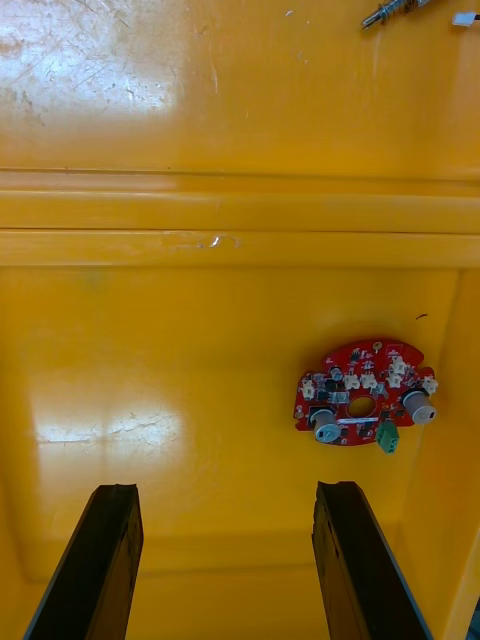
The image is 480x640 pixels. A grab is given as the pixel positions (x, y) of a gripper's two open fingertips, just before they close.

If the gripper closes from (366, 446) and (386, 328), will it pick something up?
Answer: Yes

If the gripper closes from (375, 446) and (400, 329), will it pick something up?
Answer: Yes

